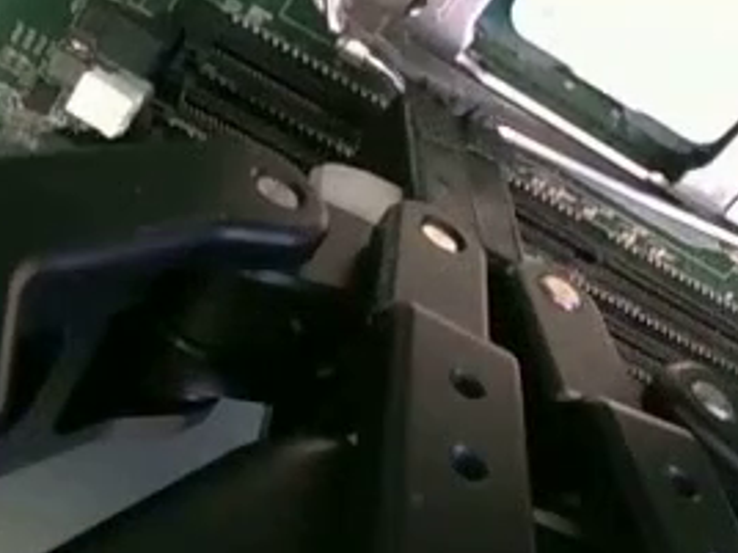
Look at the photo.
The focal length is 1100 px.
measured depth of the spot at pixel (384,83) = 16.0 centimeters
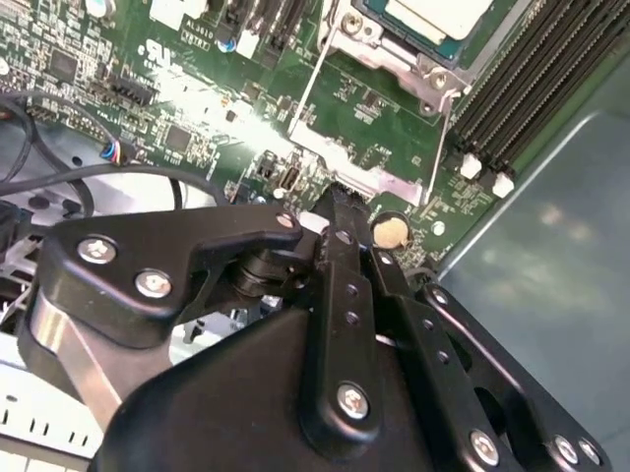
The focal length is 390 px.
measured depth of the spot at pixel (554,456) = 7.6 centimeters
